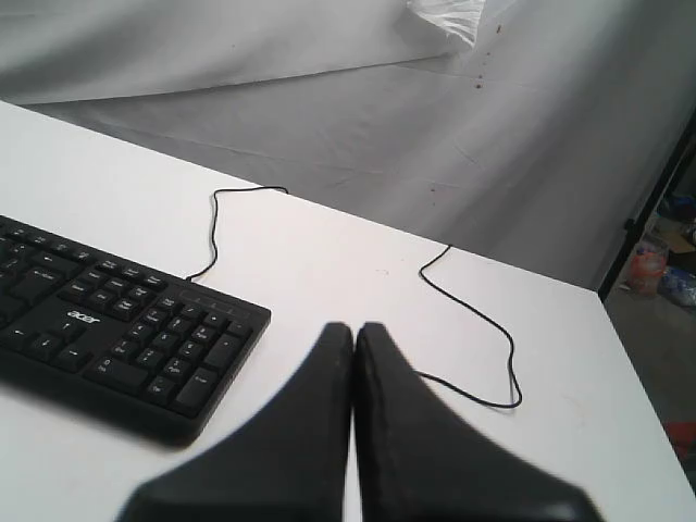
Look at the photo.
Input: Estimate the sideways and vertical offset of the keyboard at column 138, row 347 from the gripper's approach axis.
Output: 5.5 inches left; 4.8 inches down
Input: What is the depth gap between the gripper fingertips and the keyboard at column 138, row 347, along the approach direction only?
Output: Roughly 8.5 inches
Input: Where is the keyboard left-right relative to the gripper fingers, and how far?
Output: 5.5 inches left
